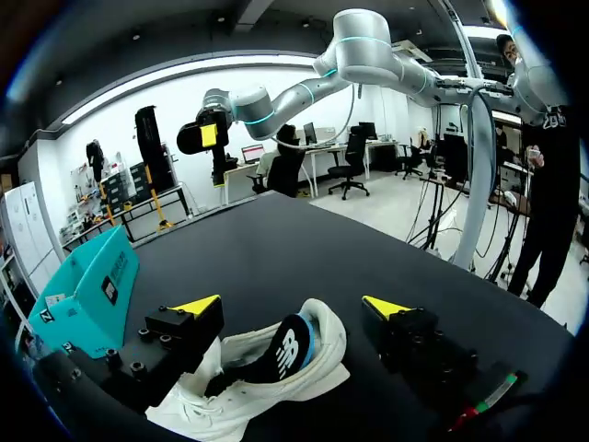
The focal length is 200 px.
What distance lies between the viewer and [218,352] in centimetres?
15.0

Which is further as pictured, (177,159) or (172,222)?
(172,222)

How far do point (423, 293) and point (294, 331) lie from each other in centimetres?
26.4

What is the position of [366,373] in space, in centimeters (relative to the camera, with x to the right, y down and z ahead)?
(9.8, 19.4, 18.8)

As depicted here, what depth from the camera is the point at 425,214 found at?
2106 millimetres

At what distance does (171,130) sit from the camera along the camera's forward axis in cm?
226.1

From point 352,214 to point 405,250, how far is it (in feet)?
6.86

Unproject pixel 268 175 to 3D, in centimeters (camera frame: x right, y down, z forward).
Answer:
(-27.7, -57.3, 214.6)

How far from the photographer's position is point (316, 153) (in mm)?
3047

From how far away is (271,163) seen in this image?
201.4 cm

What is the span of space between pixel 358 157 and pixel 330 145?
2.850 ft

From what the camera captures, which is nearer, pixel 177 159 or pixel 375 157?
pixel 177 159

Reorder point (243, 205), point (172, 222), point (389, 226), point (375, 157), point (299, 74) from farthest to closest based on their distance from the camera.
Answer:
point (375, 157), point (299, 74), point (172, 222), point (389, 226), point (243, 205)

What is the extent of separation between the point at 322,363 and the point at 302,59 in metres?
3.98

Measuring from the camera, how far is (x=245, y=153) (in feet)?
9.29

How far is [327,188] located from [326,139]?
1024mm

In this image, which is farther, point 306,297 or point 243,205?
point 243,205

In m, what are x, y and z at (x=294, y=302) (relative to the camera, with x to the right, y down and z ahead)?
(0.004, 0.138, 0.333)

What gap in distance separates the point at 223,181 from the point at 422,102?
64.2 centimetres

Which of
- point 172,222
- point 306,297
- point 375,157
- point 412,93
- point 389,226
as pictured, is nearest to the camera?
point 306,297

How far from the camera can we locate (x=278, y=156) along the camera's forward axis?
1.97 m

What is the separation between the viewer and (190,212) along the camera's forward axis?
2.71 meters

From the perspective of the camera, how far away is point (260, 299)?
35.0cm
